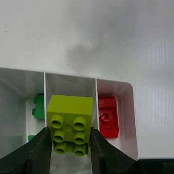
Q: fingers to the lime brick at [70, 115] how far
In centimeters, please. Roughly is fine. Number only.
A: 3
